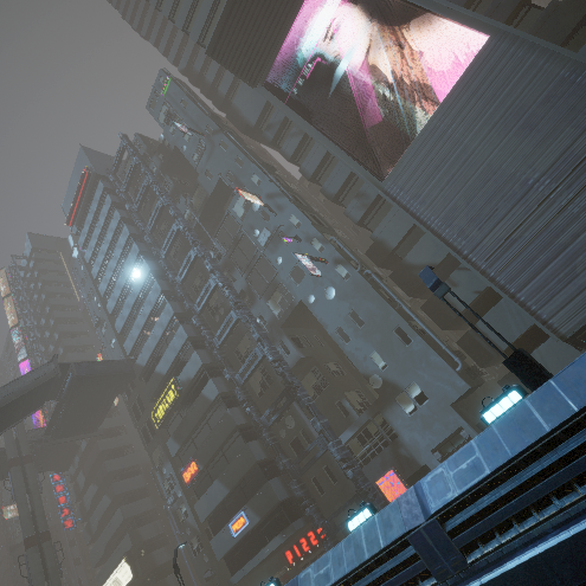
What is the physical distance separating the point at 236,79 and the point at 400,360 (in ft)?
102

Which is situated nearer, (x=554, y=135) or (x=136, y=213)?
(x=554, y=135)

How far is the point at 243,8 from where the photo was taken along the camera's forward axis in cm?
2867

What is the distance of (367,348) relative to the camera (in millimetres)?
23993

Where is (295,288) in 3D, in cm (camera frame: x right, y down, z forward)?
(20, -27, 2836)

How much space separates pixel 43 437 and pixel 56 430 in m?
2.88

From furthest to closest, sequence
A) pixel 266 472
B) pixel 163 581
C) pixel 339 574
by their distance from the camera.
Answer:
pixel 163 581 > pixel 266 472 > pixel 339 574

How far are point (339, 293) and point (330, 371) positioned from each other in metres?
6.63

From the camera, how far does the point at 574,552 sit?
22.0ft

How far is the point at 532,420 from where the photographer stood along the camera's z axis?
7987mm

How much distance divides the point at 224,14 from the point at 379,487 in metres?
33.6

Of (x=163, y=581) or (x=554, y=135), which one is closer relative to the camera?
(x=554, y=135)

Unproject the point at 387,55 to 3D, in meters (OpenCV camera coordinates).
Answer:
(9.68, -24.07, 40.43)

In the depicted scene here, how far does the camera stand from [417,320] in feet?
72.6

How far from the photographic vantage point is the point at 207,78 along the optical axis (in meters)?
40.2

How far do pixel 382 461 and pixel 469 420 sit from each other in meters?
5.82

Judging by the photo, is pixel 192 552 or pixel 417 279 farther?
pixel 192 552

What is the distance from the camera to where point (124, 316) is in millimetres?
39395

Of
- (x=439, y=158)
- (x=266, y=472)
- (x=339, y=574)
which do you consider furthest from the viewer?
(x=266, y=472)

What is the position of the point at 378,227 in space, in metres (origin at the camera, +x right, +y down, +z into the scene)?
(5.77, -4.31, 25.93)

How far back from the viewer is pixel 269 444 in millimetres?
25994

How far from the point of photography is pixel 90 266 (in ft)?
168

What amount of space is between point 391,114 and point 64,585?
274 ft
